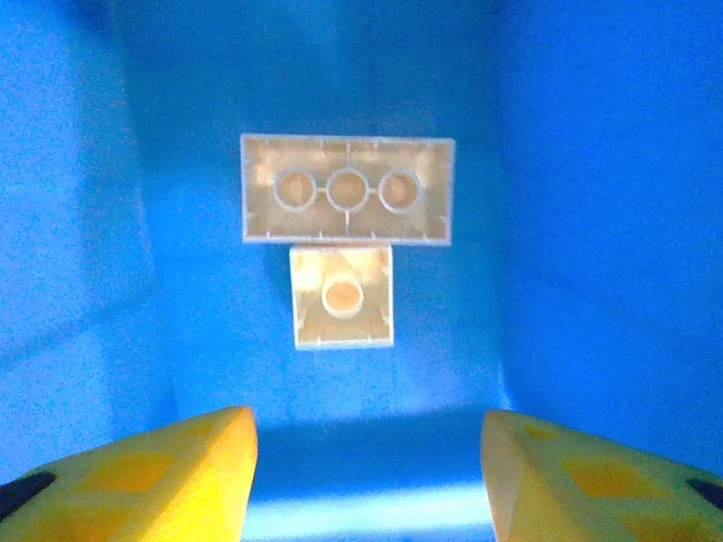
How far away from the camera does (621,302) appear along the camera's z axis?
0.305ft

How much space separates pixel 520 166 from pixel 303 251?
72mm

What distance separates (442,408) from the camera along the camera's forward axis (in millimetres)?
171

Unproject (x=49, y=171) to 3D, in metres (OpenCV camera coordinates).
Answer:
(-0.079, -0.025, 0.110)

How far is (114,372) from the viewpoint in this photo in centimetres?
13.1

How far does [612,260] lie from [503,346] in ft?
0.25

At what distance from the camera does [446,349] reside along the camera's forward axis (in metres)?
0.17

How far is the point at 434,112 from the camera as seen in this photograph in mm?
150

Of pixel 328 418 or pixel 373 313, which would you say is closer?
pixel 373 313

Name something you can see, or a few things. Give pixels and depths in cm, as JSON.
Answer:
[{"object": "containers", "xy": [599, 226], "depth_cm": 9.9}]

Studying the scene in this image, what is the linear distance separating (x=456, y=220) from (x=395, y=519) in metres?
0.12

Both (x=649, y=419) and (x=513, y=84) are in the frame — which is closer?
(x=649, y=419)

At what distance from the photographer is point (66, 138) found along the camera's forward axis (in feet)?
0.39

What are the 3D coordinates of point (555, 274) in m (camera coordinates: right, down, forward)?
(0.053, 0.001, 0.121)

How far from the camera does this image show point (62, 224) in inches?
4.46

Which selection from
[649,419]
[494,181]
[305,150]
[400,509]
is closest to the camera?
[649,419]

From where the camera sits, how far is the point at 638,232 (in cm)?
8.6

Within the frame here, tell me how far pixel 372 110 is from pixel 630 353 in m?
0.11
